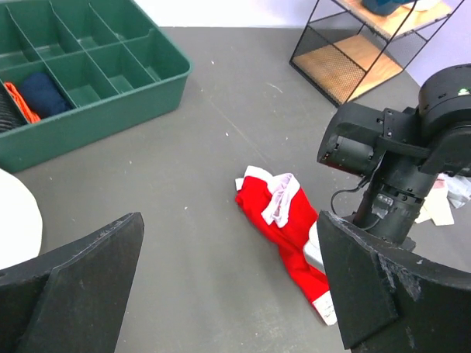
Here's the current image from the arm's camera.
sideways alignment to the white tag @ <323, 304>: Right 12.6cm.
fingertips to the red cloth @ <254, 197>: 29.5cm.
fingers to the white tag @ <323, 304> forward along the tool axis: 5.0cm.
